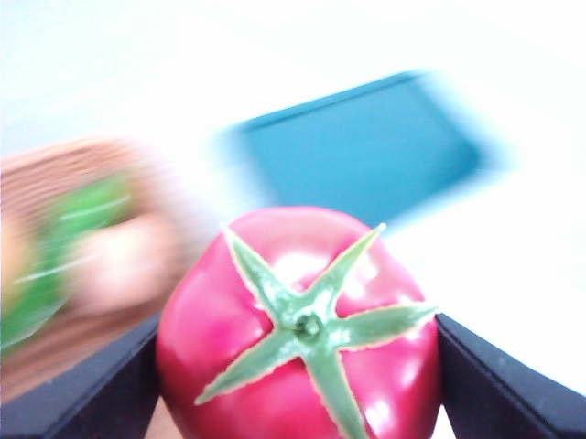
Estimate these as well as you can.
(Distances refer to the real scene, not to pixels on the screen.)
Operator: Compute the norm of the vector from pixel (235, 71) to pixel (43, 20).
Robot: I get 20.7cm.
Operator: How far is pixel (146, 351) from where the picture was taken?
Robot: Around 10.2cm.
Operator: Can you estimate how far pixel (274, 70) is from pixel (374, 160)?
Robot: I get 15.5cm.
